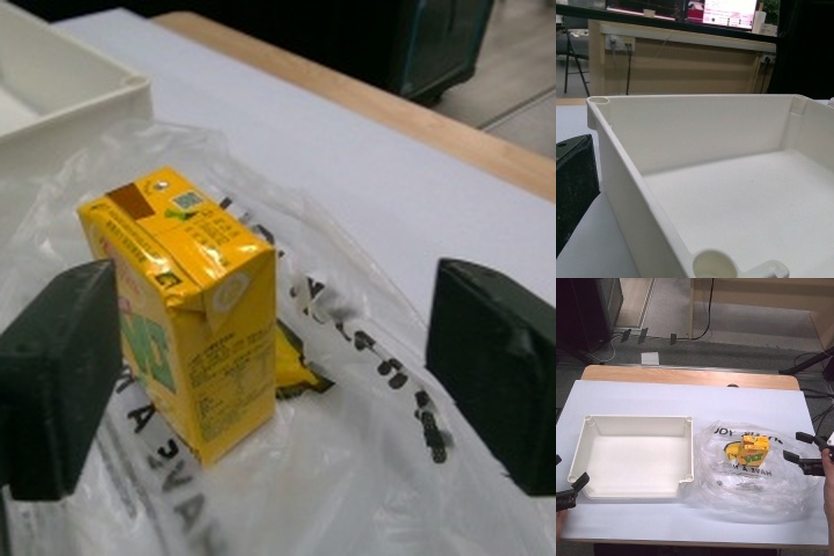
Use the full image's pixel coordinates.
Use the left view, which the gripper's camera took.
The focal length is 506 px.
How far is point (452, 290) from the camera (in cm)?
9.2
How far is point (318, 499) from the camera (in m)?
0.204
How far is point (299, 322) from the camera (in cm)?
25.9
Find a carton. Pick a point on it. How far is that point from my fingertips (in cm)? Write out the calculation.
Where the fingertips would meet: pixel (286, 306), depth ≈ 11.2 cm
Carton: pixel (190, 302), depth ≈ 15.0 cm
Ahead = object depth − fingertip depth = 15.0 − 11.2 = 3.8 cm
Right of the fingertips ≈ -2.5 cm
Down from the fingertips ≈ 0.1 cm
Total distance = √(ahead² + right² + down²) = √(3.8² + (-2.5)² + 0.1²) = 4.5 cm
